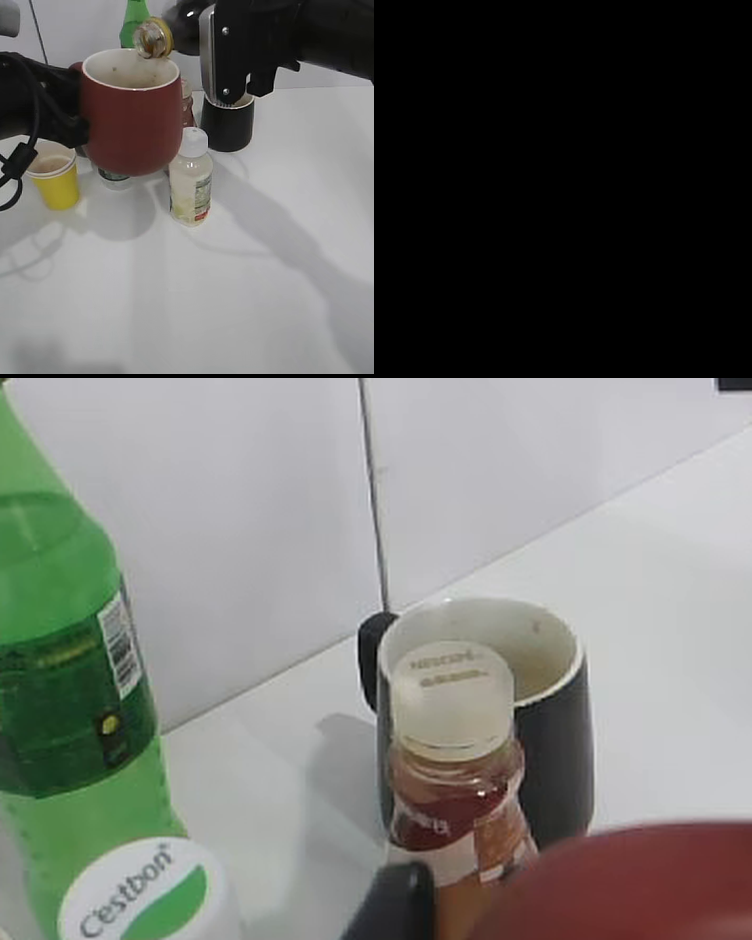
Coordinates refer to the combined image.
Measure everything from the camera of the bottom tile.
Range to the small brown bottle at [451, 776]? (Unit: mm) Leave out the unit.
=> 274
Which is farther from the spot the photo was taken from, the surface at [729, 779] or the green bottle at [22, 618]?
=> surface at [729, 779]
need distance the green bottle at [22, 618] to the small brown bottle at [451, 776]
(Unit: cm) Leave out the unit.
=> 13.8
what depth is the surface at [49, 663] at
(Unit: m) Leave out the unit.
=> 0.323
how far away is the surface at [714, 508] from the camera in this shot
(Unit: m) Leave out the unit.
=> 0.680
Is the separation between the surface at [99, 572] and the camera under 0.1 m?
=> No.
